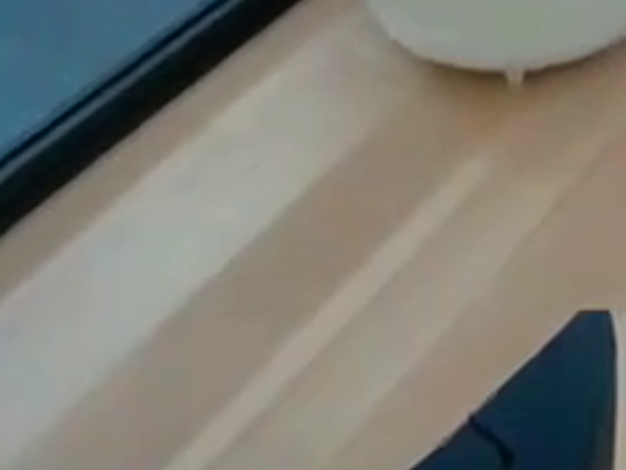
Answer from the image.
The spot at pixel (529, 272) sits 316 mm from the camera.
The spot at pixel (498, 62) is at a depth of 368 mm.
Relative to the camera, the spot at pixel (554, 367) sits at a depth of 85 mm.
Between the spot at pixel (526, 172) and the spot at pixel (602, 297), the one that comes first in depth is the spot at pixel (602, 297).
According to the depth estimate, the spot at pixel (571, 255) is 314 mm from the camera.
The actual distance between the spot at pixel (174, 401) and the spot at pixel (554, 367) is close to 258 mm.
